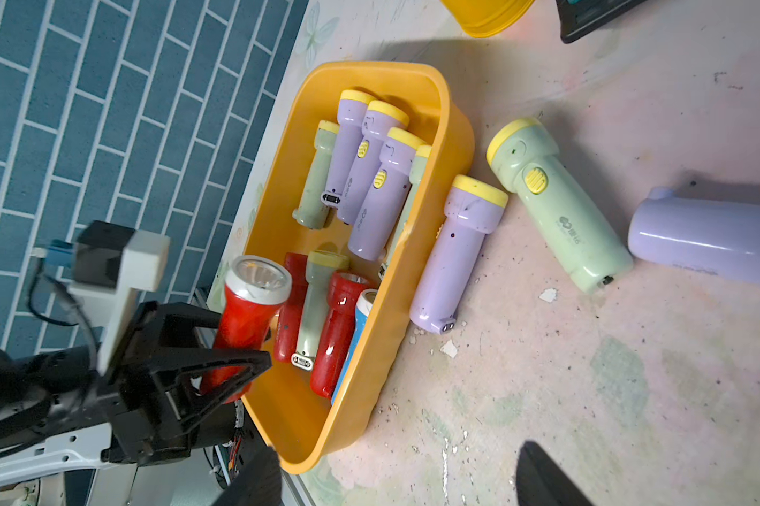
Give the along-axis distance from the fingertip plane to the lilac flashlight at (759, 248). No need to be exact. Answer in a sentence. The approach-axis offset between the TCP and the lilac flashlight at (759, 248) is 10 cm.
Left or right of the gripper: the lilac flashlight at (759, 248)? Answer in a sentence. The lateral correction needed for the lilac flashlight at (759, 248) is to the right.
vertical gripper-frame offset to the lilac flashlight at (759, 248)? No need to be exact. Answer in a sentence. In end-effector coordinates, the vertical delta from the gripper's pointing axis to the lilac flashlight at (759, 248) is 1 cm up.
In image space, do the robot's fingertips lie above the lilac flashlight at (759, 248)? No.
